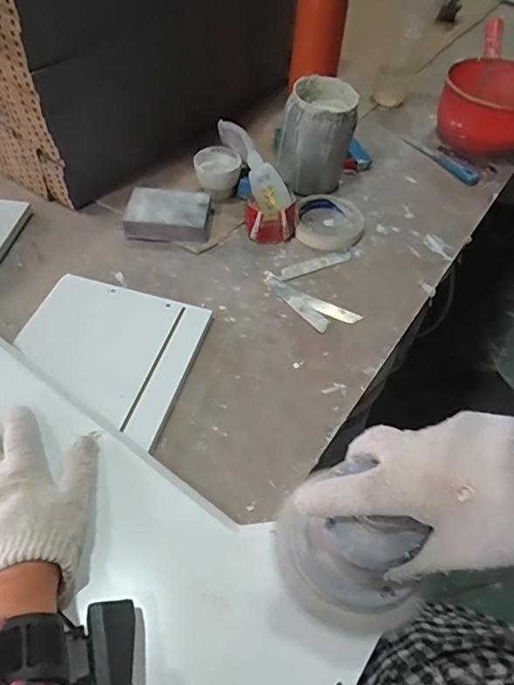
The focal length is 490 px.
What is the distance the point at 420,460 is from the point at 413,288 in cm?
32.8

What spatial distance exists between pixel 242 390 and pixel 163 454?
9.8 cm

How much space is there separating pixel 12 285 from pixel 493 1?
1364 millimetres

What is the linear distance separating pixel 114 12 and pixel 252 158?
287mm

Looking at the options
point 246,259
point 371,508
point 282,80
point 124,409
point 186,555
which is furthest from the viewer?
point 282,80

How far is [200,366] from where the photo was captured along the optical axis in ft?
1.636

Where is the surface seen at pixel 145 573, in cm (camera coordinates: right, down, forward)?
(-7.9, 16.4, 35.0)

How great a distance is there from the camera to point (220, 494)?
1.364ft

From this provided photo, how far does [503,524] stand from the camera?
26.8cm

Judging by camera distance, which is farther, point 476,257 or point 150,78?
point 476,257

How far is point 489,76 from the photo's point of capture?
0.823m

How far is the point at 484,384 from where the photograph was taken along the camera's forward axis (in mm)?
1530

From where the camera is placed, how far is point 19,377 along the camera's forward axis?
451 mm

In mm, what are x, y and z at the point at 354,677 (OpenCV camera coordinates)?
(64, 221, 324)

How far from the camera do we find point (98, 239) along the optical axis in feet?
1.976

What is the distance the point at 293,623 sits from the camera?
34.0cm

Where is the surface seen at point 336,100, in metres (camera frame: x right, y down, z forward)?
(0.105, -0.319, 0.647)

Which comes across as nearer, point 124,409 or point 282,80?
point 124,409

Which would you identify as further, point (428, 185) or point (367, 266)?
point (428, 185)

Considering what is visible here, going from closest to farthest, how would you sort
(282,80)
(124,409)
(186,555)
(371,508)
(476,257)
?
(371,508) < (186,555) < (124,409) < (282,80) < (476,257)

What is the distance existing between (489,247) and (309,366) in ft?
5.552

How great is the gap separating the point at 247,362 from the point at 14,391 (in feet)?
0.718

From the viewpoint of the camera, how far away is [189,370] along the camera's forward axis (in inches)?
19.34
